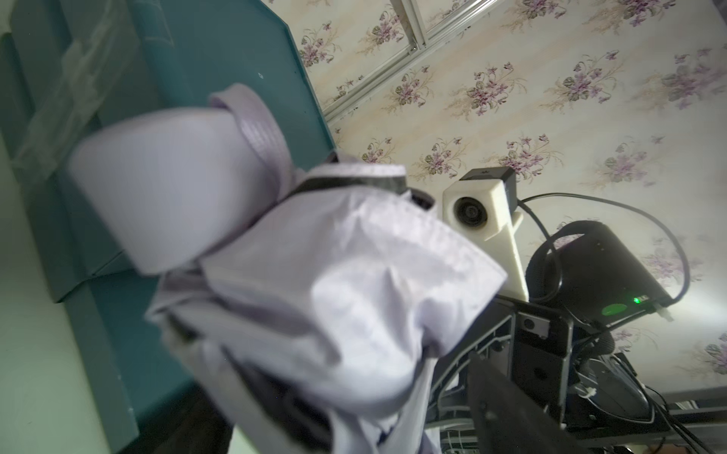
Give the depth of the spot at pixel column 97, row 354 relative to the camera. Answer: 8.5 inches
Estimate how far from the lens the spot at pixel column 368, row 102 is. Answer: 35.0 inches
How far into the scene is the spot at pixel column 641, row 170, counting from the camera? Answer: 24.5 inches
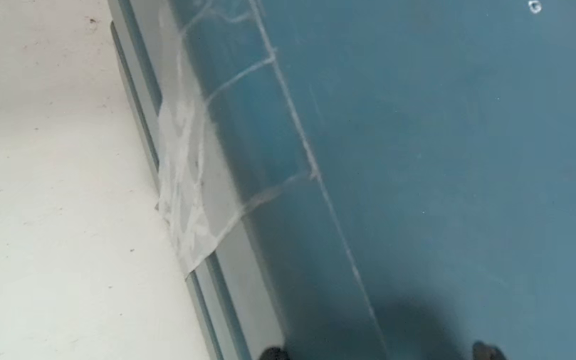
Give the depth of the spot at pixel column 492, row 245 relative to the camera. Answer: 4.2 inches
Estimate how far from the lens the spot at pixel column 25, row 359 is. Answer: 11.4 inches
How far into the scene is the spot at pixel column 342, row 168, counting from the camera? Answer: 4.0 inches
